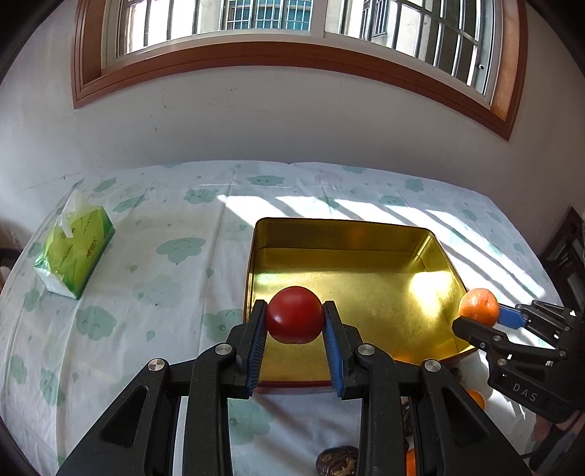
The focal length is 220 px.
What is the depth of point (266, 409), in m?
0.152
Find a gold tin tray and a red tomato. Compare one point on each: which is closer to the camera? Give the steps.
Gold tin tray: pixel (391, 280), depth ≈ 26.4 cm
Red tomato: pixel (295, 319), depth ≈ 10.1 cm
Depths: 10.1 < 26.4
Closer to the camera: red tomato
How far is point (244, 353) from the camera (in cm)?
7.4
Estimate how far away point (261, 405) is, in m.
0.154
